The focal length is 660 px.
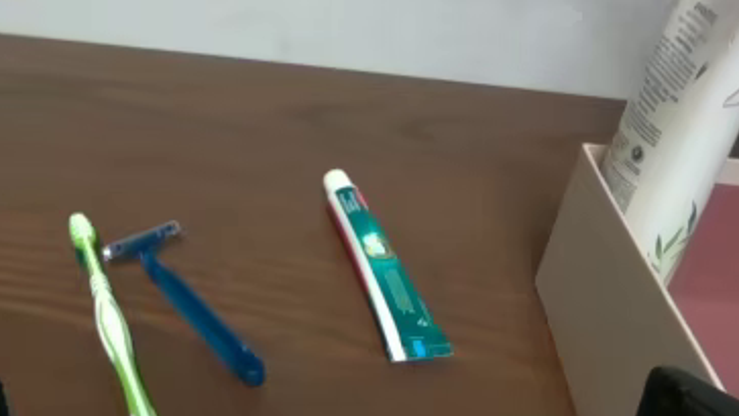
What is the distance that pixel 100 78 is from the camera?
1.751ft

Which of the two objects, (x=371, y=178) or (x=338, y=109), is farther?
(x=338, y=109)

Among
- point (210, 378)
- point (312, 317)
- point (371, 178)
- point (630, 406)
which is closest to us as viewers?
point (630, 406)

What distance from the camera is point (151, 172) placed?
0.43m

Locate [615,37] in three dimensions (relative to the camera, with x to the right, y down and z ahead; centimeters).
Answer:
(21.6, -15.1, 59.6)

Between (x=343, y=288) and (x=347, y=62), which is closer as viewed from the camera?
(x=343, y=288)

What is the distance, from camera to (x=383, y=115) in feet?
1.79

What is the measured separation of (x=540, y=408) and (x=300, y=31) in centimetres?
39.9

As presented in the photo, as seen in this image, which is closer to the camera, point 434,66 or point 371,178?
point 371,178

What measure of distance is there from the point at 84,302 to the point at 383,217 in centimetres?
18.8

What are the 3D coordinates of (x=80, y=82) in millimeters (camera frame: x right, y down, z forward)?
(-241, -104, 526)

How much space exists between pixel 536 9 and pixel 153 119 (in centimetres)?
33.9

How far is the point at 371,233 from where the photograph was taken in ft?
1.23

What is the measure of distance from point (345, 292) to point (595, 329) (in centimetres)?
12.8

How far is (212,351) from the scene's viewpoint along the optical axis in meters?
0.32

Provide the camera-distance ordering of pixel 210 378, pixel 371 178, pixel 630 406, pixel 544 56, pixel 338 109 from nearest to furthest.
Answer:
pixel 630 406
pixel 210 378
pixel 371 178
pixel 338 109
pixel 544 56

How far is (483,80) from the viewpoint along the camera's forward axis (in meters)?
0.62

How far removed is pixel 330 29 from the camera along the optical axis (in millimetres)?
591

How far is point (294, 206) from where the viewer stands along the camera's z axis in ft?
1.38

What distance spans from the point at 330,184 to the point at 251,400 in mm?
155

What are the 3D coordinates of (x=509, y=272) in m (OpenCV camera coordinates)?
(0.080, 0.037, 0.396)

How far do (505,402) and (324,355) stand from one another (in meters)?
0.09

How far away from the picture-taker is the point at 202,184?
1.409 ft
